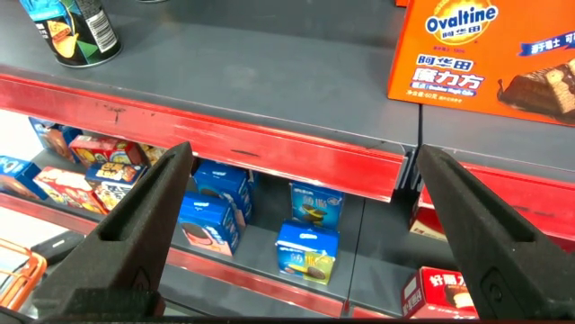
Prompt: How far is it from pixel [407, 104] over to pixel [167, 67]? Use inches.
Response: The distance is about 9.1 inches.

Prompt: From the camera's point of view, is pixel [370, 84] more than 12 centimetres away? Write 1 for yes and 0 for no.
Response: 1

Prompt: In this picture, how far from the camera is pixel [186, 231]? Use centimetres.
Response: 54.7 centimetres from the camera.

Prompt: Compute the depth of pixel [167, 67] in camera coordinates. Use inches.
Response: I'd estimate 11.8 inches.

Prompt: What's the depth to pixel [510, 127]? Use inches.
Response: About 8.9 inches.

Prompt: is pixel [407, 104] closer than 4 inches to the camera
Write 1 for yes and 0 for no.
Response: 0

